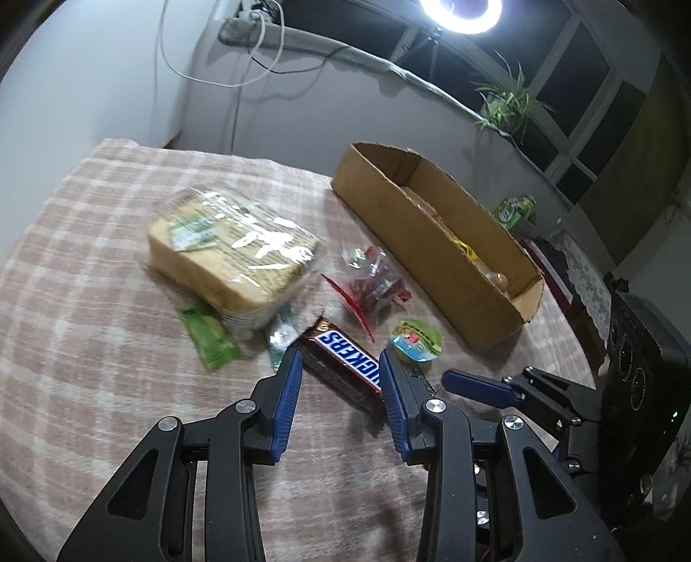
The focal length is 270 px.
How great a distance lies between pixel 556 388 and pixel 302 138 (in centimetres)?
71.5

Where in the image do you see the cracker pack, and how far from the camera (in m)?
(233, 251), 0.147 m

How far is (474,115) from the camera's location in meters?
0.585

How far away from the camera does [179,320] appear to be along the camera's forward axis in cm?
13.6

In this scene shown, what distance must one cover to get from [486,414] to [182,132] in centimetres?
82.4

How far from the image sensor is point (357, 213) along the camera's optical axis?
0.919 feet

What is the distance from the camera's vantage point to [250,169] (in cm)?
26.0

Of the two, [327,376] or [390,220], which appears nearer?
[327,376]

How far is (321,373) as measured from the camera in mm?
147

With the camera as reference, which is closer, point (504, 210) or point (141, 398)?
point (141, 398)

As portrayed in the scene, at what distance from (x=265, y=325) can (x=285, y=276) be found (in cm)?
3.3

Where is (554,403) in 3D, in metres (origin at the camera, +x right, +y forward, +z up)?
(0.135, 0.115, -0.073)

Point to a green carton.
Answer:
(514, 210)

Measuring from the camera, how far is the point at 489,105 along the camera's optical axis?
0.515m

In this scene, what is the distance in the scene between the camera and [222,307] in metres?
0.137

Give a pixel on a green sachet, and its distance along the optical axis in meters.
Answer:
[210, 335], 0.136 meters

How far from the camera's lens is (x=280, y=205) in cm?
24.1

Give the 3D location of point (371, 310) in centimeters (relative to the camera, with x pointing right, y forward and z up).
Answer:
(2.1, 18.1, -1.6)

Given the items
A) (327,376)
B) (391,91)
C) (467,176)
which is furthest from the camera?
(467,176)

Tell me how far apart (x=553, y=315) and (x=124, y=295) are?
57.7 cm

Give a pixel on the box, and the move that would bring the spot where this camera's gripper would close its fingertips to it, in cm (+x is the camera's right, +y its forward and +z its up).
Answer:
(432, 242), offset (7.9, 8.5, 7.3)
